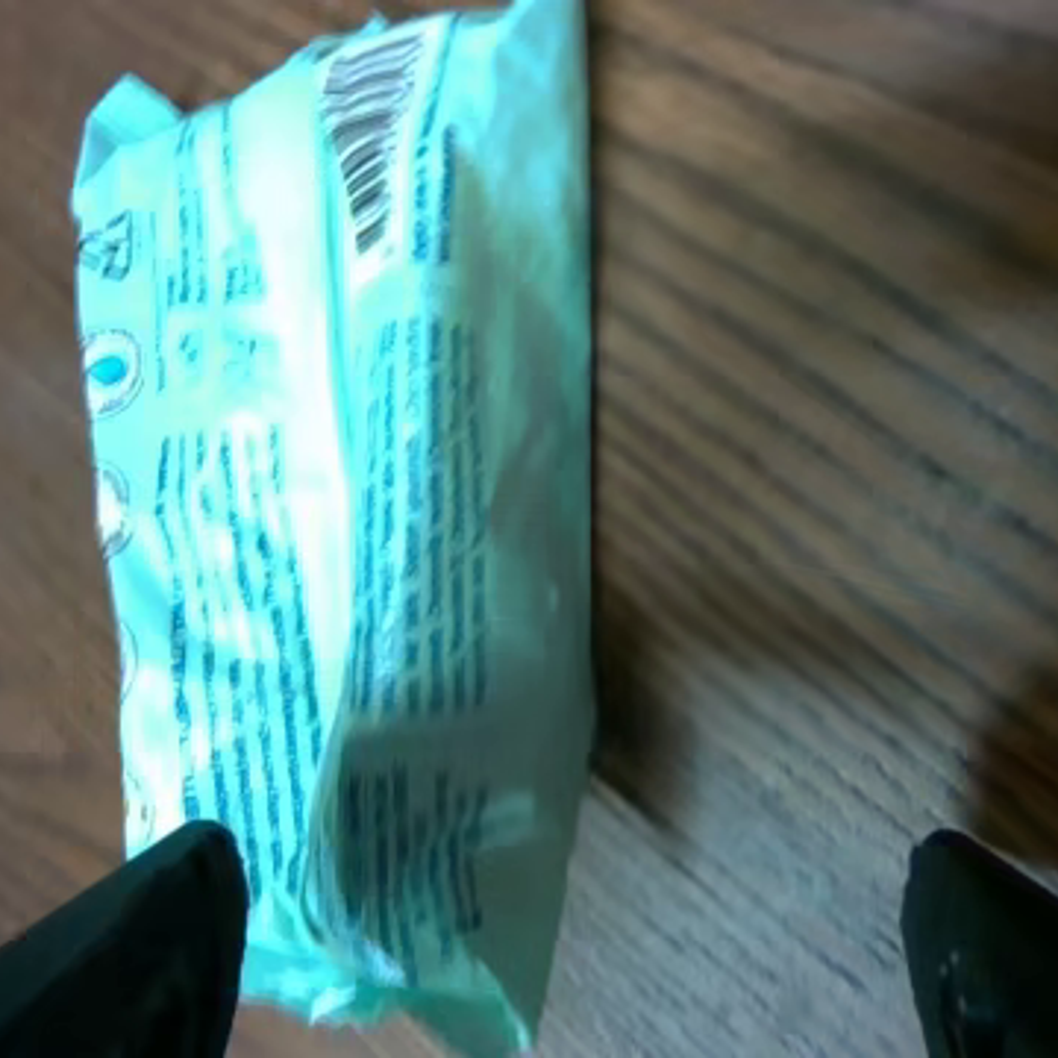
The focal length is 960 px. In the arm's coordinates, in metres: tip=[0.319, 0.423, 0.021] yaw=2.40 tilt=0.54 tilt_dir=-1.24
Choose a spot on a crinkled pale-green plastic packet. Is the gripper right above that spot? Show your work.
Crinkled pale-green plastic packet: pixel (333, 221)
Spot straight below the gripper: (690, 765)
Gap right in the picture ≈ -0.033 m
Gap up in the picture ≈ 0.066 m
Picture right, in the arm's axes = (cos(yaw), sin(yaw)) = (cos(2.40), sin(2.40)) = (-0.737, 0.675)
Picture up, in the arm's axes = (-sin(yaw), cos(yaw)) = (-0.675, -0.737)
Move = gap right · picture right + gap up · picture up = -0.033 · (-0.737, 0.675) + 0.066 · (-0.675, -0.737) = (-0.020, -0.071) m
New position = tip + move = (0.319, 0.423) + (-0.020, -0.071) = (0.299, 0.352) m
Length of the move = √((-0.020)² + (-0.071)²) = 0.074 m
Lined up (within 0.02 m)? 0.074 ≥ 0.02, so no
